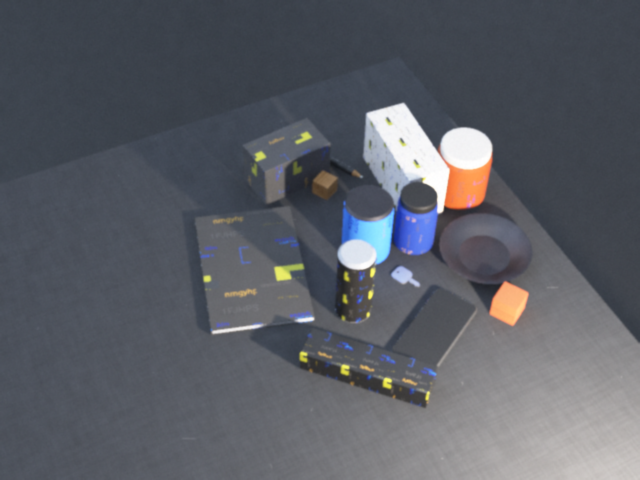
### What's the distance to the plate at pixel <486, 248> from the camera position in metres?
Depth: 1.68 meters.

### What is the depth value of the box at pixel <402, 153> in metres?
Roughly 1.68 meters from the viewpoint.

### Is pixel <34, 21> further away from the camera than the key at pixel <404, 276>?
yes

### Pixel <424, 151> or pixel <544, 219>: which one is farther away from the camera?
It's pixel <544, 219>.

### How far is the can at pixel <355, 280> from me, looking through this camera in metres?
Maybe 1.51 meters.

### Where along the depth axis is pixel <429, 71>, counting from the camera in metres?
Maybe 2.96 meters.

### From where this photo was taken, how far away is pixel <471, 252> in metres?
Maybe 1.68 meters.

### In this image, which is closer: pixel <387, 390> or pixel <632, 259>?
Pixel <387, 390> is closest.

